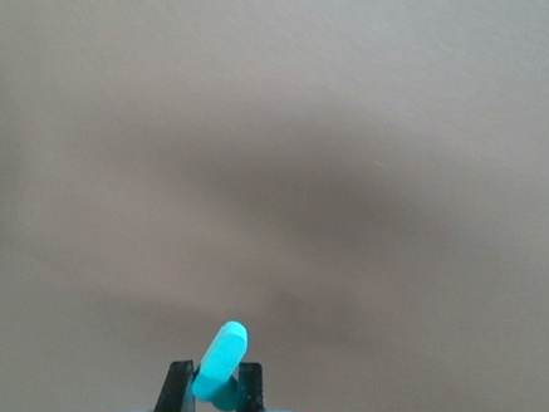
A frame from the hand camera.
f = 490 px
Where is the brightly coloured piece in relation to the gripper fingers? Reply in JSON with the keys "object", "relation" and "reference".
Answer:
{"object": "turquoise piece", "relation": "between", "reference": "black gripper fingers"}
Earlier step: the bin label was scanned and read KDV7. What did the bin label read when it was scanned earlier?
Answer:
KDV7
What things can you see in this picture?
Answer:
A bright turquoise piece with a rounded end, two black gripper fingers and a plain greyish-brown surface are in view.
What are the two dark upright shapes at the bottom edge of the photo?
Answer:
They are the fingers of the gripper.
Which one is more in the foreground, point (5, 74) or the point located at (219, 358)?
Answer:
the point located at (219, 358)
